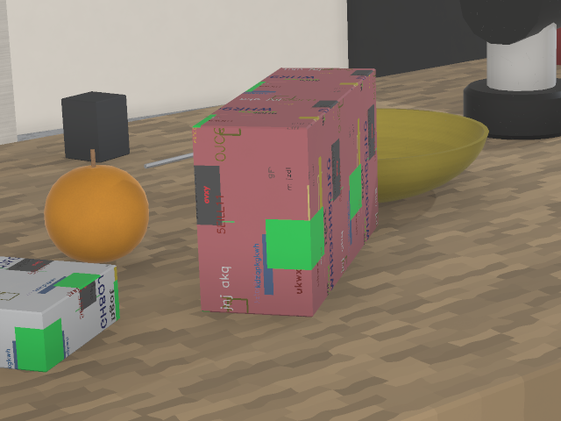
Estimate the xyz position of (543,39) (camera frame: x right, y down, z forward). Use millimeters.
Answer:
(199, -129, 1126)

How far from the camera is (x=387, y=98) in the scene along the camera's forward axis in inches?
51.64

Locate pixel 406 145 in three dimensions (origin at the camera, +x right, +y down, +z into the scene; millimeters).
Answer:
(89, -46, 1046)

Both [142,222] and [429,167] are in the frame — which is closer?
[142,222]

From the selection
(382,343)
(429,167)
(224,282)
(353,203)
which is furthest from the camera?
(429,167)

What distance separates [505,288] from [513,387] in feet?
0.433

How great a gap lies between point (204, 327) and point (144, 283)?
0.276 feet

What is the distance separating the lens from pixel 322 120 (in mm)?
751

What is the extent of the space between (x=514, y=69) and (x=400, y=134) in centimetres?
13.3

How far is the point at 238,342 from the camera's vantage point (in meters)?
0.714

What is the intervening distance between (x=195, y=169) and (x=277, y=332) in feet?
0.300

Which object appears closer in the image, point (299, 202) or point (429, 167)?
point (299, 202)

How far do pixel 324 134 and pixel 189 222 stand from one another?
19.6 centimetres

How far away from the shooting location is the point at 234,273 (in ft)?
2.460

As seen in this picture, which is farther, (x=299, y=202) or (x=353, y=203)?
(x=353, y=203)

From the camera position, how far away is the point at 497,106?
112.4cm

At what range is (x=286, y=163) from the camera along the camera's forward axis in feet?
2.388

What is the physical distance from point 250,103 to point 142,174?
0.291 meters

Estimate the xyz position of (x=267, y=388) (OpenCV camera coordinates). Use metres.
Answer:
(-0.006, 0.078, 0.656)

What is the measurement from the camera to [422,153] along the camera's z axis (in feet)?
3.391

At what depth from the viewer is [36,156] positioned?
3.714ft

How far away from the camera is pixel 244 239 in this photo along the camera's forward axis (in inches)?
29.28

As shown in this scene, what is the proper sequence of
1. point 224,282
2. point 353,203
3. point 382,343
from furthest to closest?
1. point 353,203
2. point 224,282
3. point 382,343
